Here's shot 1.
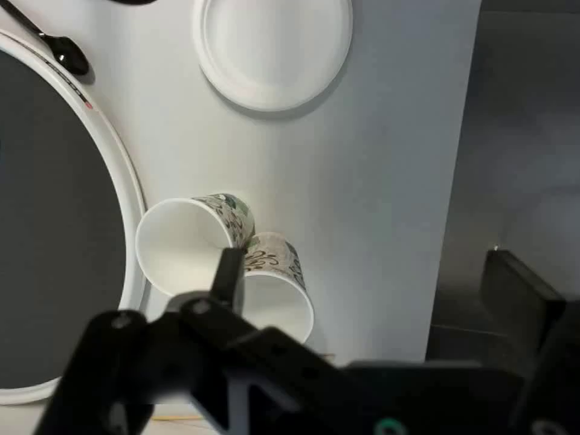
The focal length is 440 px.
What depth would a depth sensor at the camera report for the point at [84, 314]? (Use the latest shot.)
About 50.3 cm
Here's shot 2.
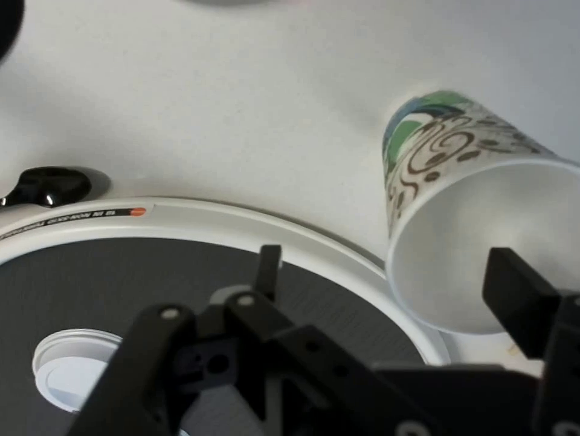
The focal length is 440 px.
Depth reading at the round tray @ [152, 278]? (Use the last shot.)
About 29.8 cm
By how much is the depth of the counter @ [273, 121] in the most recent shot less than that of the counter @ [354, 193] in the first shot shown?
19.2 cm
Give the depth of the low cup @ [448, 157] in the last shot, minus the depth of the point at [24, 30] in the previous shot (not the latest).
-28.9 cm
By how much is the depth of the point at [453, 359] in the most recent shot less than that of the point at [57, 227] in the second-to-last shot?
11.3 cm
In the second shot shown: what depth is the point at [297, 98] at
About 25.0 cm
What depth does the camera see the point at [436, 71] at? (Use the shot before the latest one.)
About 41.1 cm
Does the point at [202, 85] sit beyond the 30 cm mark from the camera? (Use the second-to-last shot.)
Yes
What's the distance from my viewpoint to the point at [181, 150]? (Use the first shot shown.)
About 46.5 cm
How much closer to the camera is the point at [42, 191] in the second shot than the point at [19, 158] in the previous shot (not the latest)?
19.9 cm
